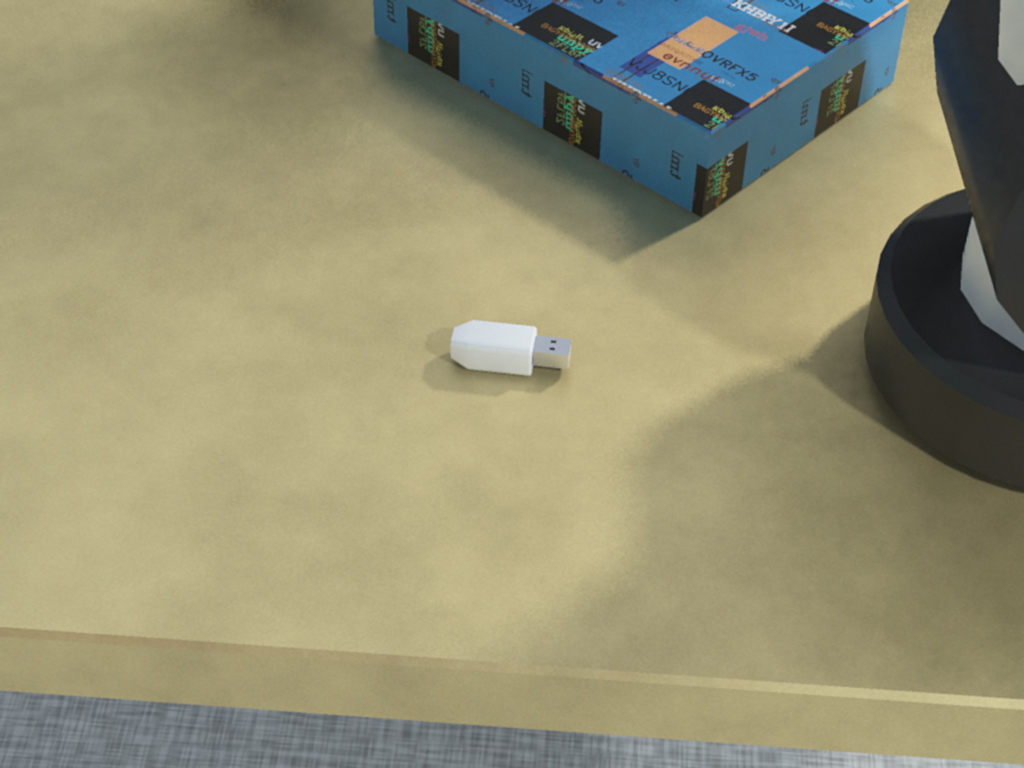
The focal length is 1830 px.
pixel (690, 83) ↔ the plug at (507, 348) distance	13 centimeters
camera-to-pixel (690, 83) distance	67 centimeters
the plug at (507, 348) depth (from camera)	60 centimeters
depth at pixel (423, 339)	62 centimeters
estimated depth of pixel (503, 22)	69 centimeters
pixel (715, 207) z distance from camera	67 centimeters
